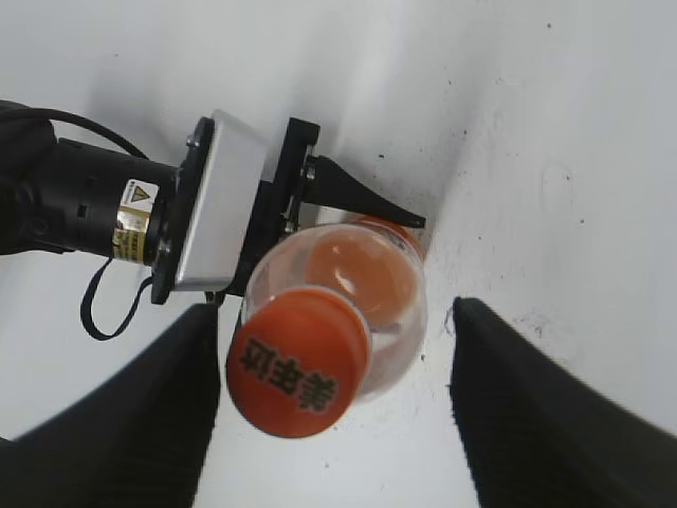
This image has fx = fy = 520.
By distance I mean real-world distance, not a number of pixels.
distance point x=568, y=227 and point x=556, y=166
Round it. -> 0.04 m
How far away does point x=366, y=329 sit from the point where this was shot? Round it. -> 0.13 m
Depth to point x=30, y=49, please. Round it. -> 0.37 m
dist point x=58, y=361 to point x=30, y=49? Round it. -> 0.23 m
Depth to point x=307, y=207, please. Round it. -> 0.34 m
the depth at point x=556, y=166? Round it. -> 0.32 m
